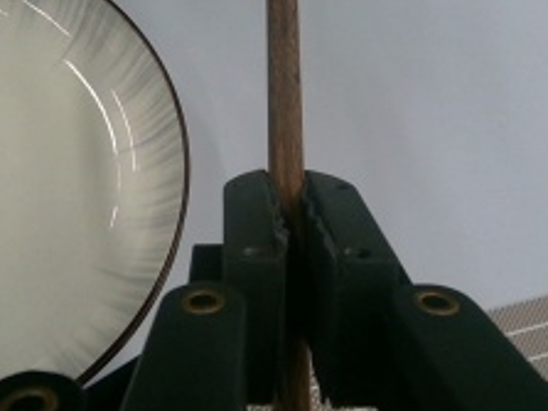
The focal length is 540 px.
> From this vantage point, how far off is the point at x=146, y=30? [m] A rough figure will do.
0.25
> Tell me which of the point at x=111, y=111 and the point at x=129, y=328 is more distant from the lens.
point at x=111, y=111
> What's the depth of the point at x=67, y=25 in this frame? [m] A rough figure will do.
0.21
